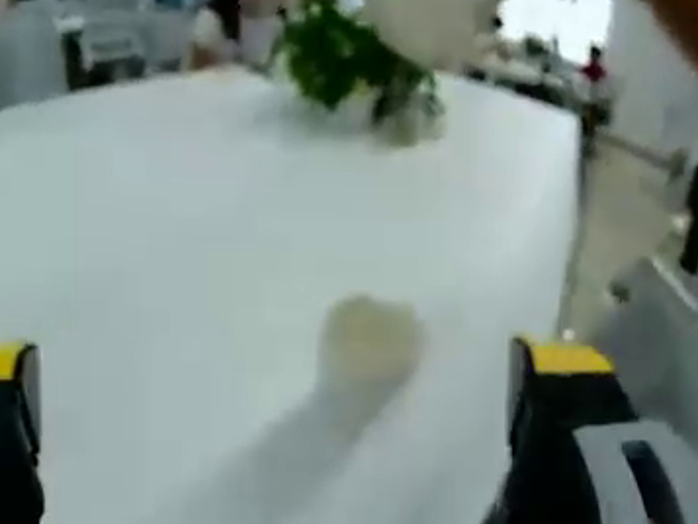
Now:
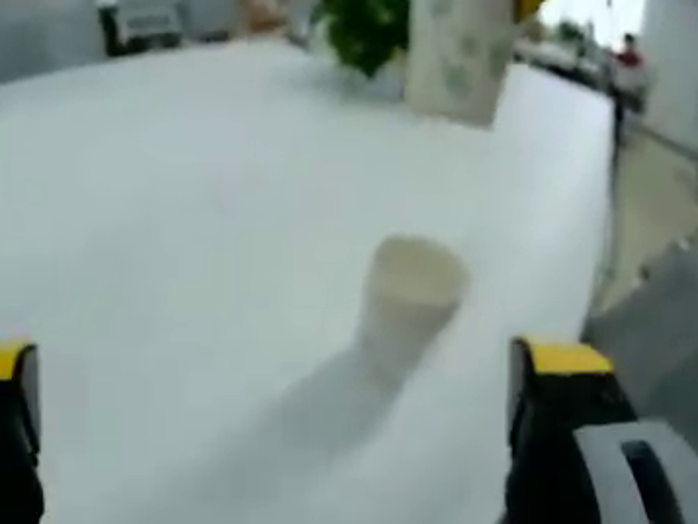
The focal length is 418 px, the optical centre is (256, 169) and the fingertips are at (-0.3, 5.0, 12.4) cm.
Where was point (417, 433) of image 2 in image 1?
[381, 476]
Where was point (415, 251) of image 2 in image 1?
[371, 308]
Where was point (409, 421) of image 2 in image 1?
[373, 467]
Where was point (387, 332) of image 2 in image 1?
[346, 385]
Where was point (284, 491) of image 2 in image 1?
out of view
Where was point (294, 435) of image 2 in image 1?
[262, 479]
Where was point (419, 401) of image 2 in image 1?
[381, 450]
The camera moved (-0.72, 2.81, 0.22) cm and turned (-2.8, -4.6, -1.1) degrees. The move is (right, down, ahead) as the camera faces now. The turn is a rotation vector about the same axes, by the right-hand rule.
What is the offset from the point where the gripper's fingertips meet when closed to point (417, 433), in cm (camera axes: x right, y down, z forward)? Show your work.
Match in image 1: (381, 476)
Lens distortion: too large to triangulate
Depth by eye ≈ 25.1 cm
Right of the camera ≈ 12.1 cm
Down from the camera ≈ 19.8 cm
Offset = (right, down, depth) - fingertips = (12.1, 19.8, 25.1) - (-0.3, 5.0, 12.4) = (12.4, 14.8, 12.7) cm
Between the fingers? no
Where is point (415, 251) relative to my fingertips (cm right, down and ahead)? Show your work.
Match in image 1: (371, 308)
Lens distortion: too large to triangulate
Depth by eye ≈ 28.5 cm
Right of the camera ≈ 11.6 cm
Down from the camera ≈ 6.0 cm
Offset = (right, down, depth) - fingertips = (11.6, 6.0, 28.5) - (-0.3, 5.0, 12.4) = (11.9, 1.0, 16.1) cm
Between the fingers? no
